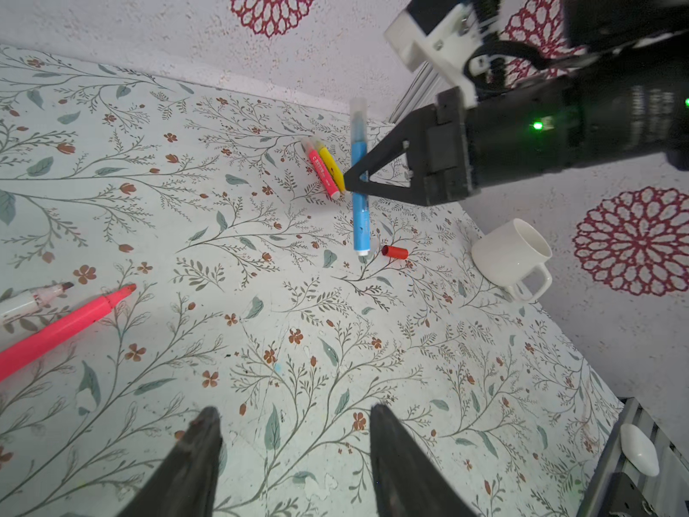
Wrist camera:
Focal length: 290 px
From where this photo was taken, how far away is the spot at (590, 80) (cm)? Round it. Its depth is about 19 cm.
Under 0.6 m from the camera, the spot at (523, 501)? yes
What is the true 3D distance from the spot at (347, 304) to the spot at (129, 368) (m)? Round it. I get 0.23 m.
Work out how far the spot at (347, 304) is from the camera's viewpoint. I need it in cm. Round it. That's 36 cm.
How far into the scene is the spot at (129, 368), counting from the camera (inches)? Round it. The spot at (129, 368) sits about 8 in away.
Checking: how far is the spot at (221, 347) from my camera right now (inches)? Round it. About 10 in.
